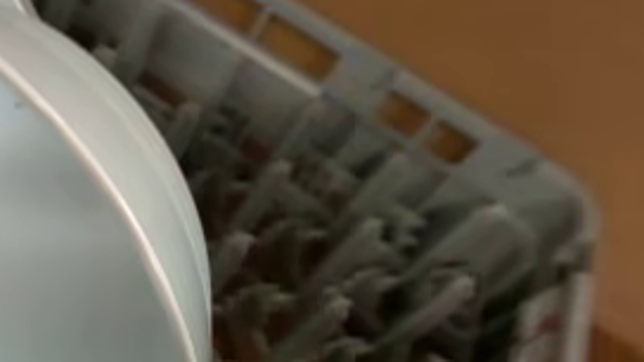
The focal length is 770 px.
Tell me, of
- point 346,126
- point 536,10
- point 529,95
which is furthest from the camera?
point 346,126

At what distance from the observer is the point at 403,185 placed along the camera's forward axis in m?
0.496

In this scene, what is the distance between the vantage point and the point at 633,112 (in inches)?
17.25

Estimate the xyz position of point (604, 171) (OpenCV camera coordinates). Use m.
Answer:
(0.157, -0.007, 0.468)

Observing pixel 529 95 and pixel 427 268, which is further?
pixel 427 268

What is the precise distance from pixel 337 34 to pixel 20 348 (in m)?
0.339

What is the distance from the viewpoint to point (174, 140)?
0.446m

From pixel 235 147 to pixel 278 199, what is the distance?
0.146ft

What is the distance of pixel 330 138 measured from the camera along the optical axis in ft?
1.609

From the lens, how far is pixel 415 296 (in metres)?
0.475

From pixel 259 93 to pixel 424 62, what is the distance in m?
0.102

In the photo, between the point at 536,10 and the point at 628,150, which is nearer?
the point at 536,10

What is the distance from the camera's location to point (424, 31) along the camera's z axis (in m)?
0.441

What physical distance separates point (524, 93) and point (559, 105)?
0.064 feet

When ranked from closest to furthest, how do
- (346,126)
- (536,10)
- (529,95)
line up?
(536,10)
(529,95)
(346,126)

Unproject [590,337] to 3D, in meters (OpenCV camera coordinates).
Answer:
(0.175, 0.103, 0.555)

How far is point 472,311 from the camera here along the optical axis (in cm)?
47.8

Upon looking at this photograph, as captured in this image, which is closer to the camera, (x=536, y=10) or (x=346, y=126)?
(x=536, y=10)

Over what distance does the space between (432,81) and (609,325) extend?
21.6cm

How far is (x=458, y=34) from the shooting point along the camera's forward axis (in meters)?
0.436

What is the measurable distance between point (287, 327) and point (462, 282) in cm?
9.5

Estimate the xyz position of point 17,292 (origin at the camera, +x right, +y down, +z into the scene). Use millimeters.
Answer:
(-58, 21, 141)

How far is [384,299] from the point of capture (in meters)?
0.466
